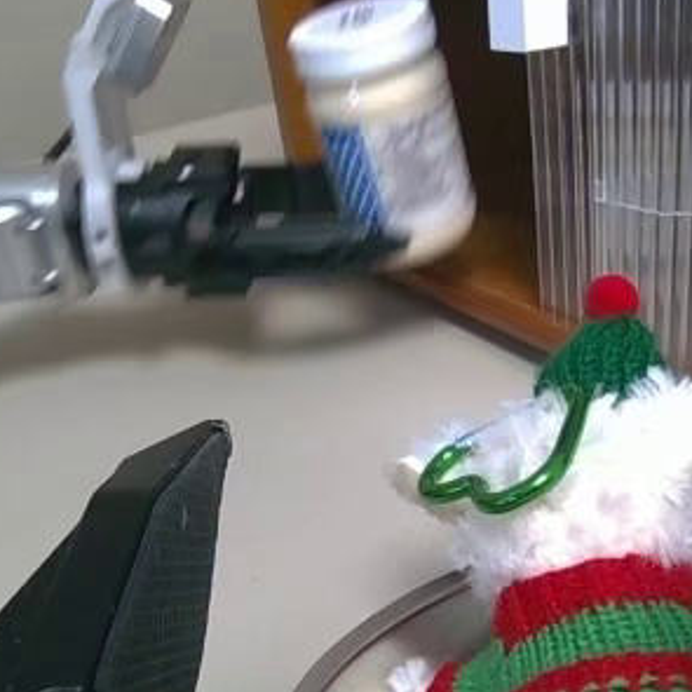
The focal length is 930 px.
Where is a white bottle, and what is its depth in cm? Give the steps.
Pixel: (369, 59)
Edge pixels: (324, 147), (453, 112)
Apparent size = sqrt((453 - 324)**2 + (147 - 112)**2) = 134 px
Real size ~ 5.3 cm
Distance = focal length * real size / apparent size = 930 * 5.3 / 134 = 36.8 cm
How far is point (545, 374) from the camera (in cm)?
22.4
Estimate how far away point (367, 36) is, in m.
0.339
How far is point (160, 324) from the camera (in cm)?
46.5
